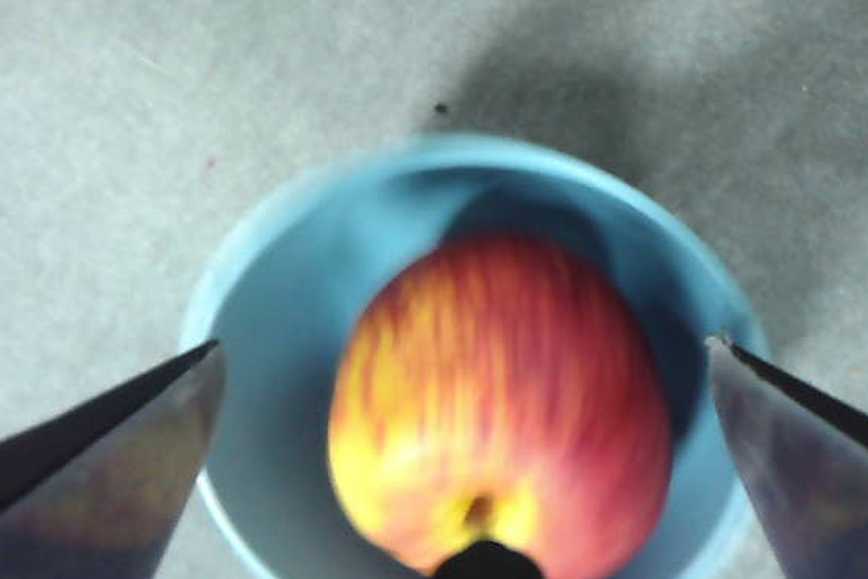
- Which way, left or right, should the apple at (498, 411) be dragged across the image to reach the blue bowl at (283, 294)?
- left
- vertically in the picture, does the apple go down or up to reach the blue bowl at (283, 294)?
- up
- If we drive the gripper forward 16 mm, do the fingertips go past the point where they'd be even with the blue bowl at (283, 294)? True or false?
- false
